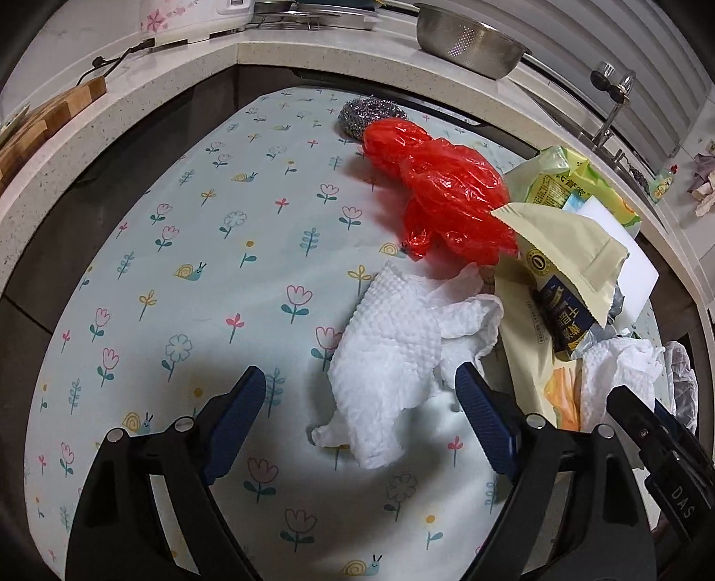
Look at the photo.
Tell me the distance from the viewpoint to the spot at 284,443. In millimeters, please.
It's 113 millimeters away.
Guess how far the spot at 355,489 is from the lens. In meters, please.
That's 0.106 meters.
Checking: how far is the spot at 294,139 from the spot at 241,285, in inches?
approx 6.9 inches
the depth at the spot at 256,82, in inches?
Maybe 12.7 inches.
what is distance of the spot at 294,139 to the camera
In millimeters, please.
I'd say 243 millimeters.
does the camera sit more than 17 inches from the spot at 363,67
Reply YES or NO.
NO
